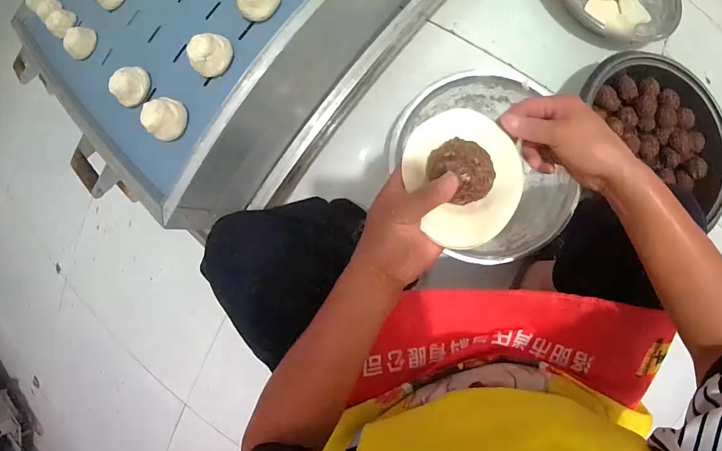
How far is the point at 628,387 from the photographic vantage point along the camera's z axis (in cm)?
39.6

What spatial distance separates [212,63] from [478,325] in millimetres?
537

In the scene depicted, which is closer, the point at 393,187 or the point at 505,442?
the point at 505,442

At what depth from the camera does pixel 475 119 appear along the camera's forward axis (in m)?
0.333

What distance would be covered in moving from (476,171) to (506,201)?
0.043 m

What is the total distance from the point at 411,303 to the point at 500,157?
25.2cm

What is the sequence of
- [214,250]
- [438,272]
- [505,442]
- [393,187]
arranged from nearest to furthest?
1. [505,442]
2. [393,187]
3. [214,250]
4. [438,272]

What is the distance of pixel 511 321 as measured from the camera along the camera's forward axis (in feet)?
1.560

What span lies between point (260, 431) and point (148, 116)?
1.497ft

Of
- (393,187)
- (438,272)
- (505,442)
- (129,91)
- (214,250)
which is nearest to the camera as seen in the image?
(505,442)

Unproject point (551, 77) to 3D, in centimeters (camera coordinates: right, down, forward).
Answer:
(43.9, -35.3, 79.8)

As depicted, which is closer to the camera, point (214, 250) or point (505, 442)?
point (505, 442)

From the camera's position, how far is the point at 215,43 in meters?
0.509

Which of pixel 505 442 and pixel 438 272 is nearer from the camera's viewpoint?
pixel 505 442

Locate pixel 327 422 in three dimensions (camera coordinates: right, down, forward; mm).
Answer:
(-37, 190, 347)

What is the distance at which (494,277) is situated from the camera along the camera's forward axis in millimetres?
760

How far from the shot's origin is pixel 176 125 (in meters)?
0.542

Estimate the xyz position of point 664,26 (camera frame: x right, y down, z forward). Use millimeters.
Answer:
(777, -540, 703)

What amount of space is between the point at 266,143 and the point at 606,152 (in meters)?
0.536

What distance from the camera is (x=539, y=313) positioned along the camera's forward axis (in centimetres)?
45.2

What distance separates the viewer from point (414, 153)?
0.340 metres

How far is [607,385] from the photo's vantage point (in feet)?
1.308

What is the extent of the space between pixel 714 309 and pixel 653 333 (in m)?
0.182
